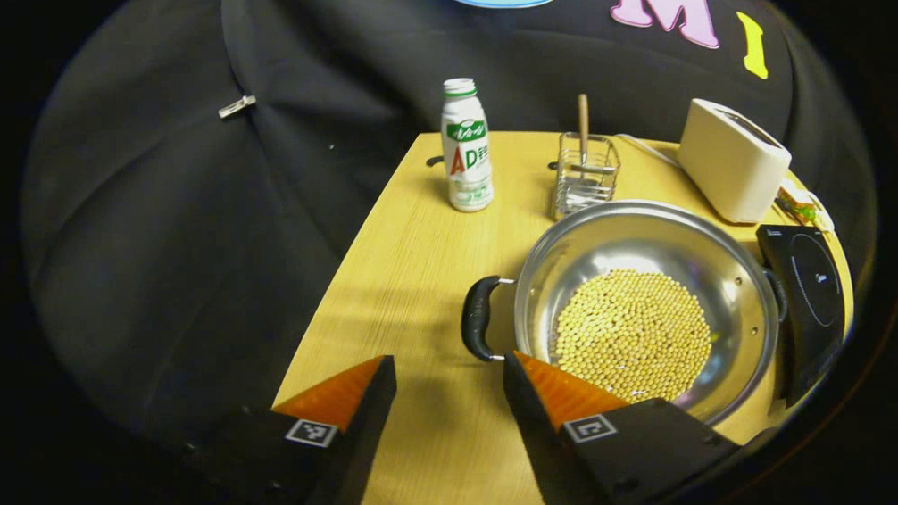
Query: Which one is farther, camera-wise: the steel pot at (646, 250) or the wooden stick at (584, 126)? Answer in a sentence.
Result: Between the wooden stick at (584, 126) and the steel pot at (646, 250), the one that lies farther from the camera is the wooden stick.
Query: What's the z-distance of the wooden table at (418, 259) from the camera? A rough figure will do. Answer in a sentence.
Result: The wooden table at (418, 259) has a depth from the camera of 34 centimeters.
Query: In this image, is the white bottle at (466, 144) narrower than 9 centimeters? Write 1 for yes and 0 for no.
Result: 1
